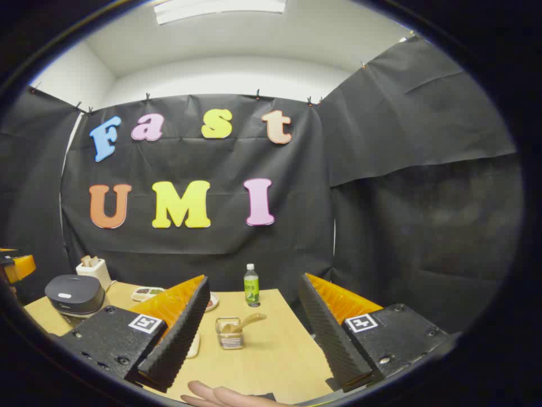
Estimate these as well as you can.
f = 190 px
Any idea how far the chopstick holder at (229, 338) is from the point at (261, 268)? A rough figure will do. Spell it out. sixty-nine centimetres
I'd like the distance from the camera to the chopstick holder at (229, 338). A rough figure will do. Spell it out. thirty-eight centimetres
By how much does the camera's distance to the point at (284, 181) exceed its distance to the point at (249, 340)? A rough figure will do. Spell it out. seventy centimetres
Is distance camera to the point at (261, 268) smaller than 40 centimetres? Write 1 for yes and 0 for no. 0
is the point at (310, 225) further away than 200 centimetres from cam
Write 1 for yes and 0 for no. 0
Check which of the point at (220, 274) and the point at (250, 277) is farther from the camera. the point at (220, 274)
